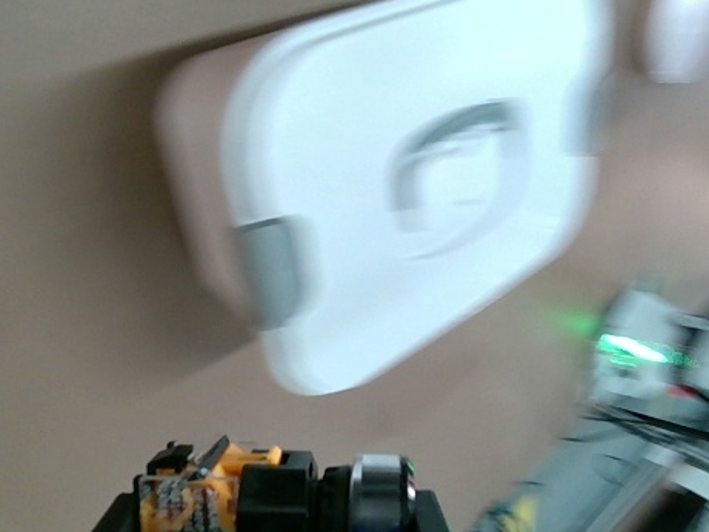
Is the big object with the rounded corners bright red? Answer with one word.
No
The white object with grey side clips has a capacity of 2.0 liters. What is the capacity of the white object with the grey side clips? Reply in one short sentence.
Its capacity is 2.0 liters.
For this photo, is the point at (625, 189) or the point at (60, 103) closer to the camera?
The point at (60, 103)
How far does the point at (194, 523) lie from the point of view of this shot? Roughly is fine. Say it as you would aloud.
One hundred thirty-six millimetres
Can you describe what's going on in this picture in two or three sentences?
A blurry, tilted view shows a white plastic object with rounded corners, grey clip-like parts on its sides and a curved grey handle-like shape in the middle, against a plain beige-brown surface. Along the bottom edge is some black, orange and silver hardware. At the right there is a blurred jumble of pale equipment and dark cables with a bright green glow.
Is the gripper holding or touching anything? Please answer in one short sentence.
No, it doesn't appear to be holding or touching anything.
